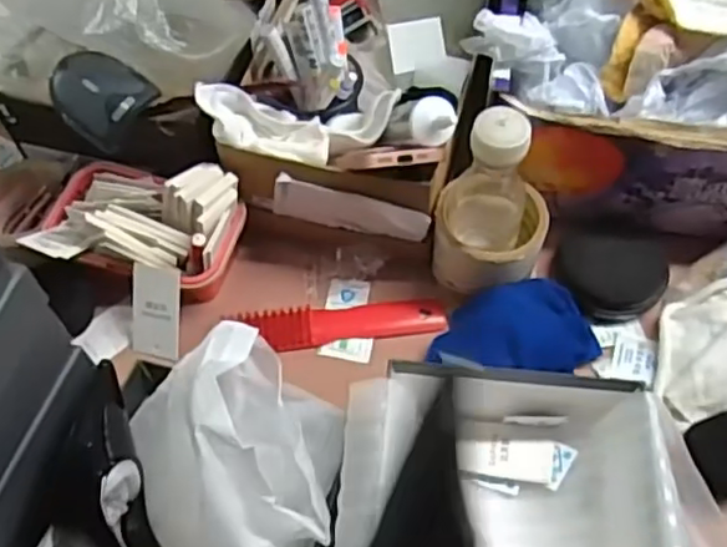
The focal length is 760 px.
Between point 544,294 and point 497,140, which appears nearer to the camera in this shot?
point 497,140

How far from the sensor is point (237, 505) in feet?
1.508

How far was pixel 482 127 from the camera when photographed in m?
0.520

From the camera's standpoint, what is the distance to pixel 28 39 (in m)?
0.684

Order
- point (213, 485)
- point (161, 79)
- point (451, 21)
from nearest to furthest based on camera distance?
point (213, 485), point (161, 79), point (451, 21)

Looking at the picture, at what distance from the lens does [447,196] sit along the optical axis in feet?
1.991

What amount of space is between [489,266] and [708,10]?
0.249m

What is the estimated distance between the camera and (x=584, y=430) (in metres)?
0.554

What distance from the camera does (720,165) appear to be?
588mm

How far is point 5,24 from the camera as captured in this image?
682 millimetres

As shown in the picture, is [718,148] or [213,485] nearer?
[213,485]

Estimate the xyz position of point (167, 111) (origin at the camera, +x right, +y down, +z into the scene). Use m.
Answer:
(-0.166, -0.137, 0.643)

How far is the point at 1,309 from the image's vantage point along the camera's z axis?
45.9 centimetres

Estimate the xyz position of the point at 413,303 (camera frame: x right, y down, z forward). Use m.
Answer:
(0.043, 0.026, 0.655)

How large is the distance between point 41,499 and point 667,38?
1.835 feet

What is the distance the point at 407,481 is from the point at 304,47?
1.498 feet

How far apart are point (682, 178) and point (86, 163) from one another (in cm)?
51.4

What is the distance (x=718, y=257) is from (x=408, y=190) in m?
0.273

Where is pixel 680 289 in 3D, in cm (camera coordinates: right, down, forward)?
(26.8, 1.4, 64.4)

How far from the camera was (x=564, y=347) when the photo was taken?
60.0cm

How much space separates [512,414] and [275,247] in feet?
0.873

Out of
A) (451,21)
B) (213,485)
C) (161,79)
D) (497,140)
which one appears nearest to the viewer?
(213,485)

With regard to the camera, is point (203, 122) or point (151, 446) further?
point (203, 122)
